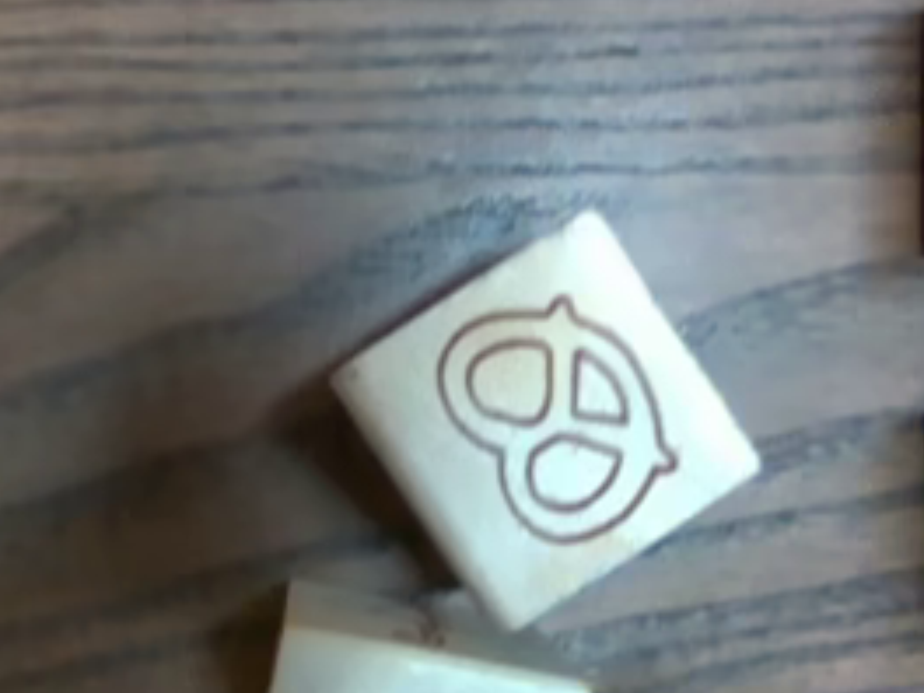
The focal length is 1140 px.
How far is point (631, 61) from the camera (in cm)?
13.6
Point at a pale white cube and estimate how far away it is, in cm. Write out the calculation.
Pixel: (533, 404)
Endpoints: (458, 288), (634, 554)
Span in the image = √((634 − 458)² + (554 − 288)²) = 319 px
True span ≈ 3.0 cm
Depth = focal length × true span ÷ span in the image = 1140 × 3.0 ÷ 319 = 10.7 cm
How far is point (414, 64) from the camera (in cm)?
13.7
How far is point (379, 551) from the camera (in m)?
0.14
